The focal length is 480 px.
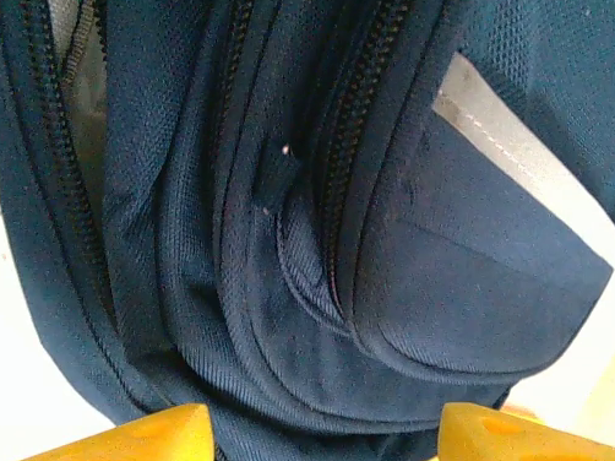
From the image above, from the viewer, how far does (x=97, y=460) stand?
7.1cm

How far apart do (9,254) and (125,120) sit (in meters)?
0.073

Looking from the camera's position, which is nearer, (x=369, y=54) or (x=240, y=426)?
(x=369, y=54)

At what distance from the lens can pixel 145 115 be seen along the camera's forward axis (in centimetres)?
10.0

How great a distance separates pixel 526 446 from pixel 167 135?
88mm

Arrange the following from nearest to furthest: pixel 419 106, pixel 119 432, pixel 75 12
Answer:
pixel 119 432 → pixel 419 106 → pixel 75 12

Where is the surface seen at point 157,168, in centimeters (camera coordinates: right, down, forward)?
(-3.2, -1.3, 10.4)

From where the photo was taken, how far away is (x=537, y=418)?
1.586 feet

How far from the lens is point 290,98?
3.95 inches

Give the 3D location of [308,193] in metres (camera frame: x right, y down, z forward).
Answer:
(0.000, -0.008, 0.110)

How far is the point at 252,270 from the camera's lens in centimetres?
10.9

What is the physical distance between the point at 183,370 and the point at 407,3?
9.9 centimetres

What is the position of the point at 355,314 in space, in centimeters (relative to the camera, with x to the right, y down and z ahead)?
(1.2, 2.1, 11.8)

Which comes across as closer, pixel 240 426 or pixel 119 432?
pixel 119 432

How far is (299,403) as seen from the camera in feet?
0.434

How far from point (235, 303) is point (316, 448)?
67 mm

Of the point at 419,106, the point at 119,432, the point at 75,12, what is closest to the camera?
the point at 119,432

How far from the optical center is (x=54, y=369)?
16.5 cm

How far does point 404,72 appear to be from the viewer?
9.6 centimetres

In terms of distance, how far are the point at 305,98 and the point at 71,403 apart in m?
0.144

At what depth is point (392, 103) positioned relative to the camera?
0.322 feet

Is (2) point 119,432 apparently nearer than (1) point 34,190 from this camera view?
Yes
